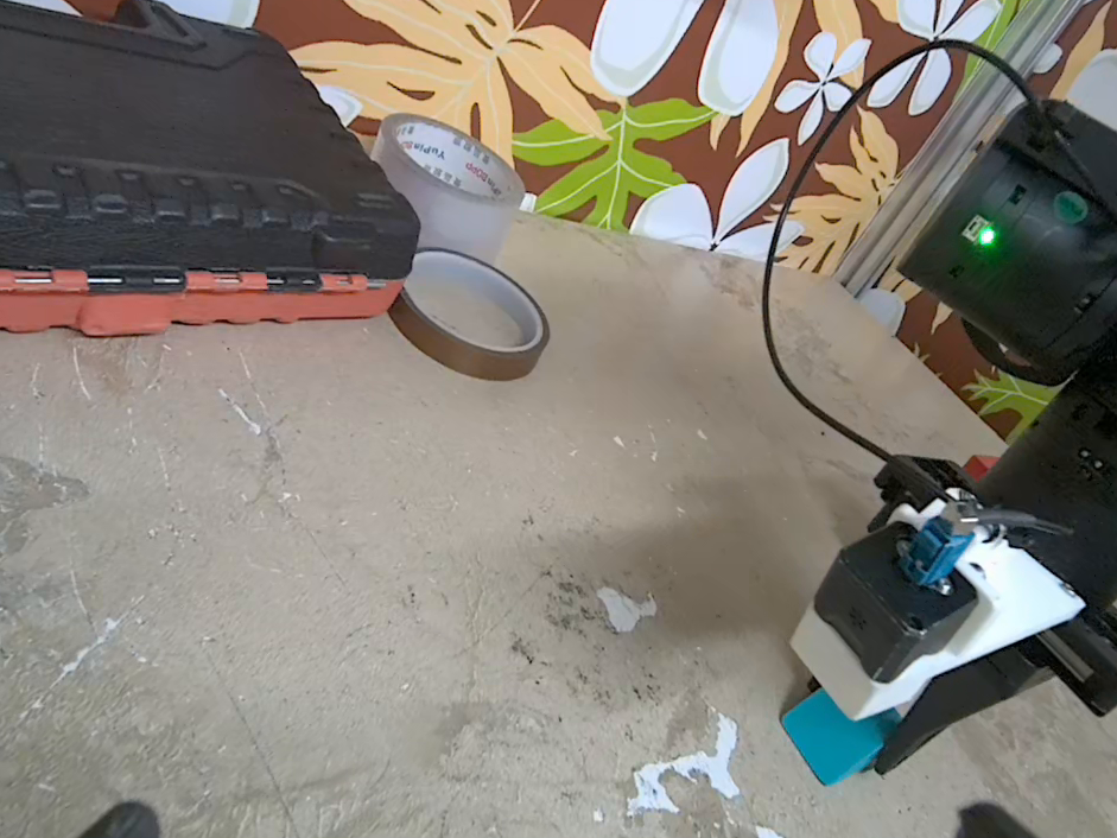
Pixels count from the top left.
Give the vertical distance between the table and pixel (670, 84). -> 10.7 centimetres
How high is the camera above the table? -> 22.2 centimetres
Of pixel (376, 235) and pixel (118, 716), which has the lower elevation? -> pixel (118, 716)
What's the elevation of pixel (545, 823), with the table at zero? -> 0.0 centimetres
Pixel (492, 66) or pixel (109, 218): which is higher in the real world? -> pixel (492, 66)
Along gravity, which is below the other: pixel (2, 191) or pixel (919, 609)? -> pixel (2, 191)
